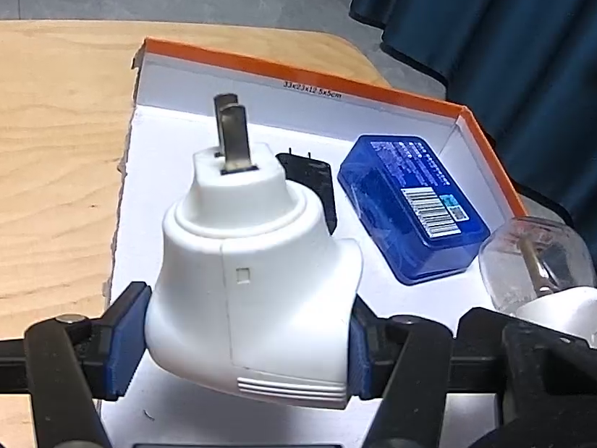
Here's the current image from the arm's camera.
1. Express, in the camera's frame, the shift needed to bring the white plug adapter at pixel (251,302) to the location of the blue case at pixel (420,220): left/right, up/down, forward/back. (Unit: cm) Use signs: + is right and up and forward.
9.5, 0.4, 15.9
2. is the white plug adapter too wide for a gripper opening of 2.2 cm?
yes
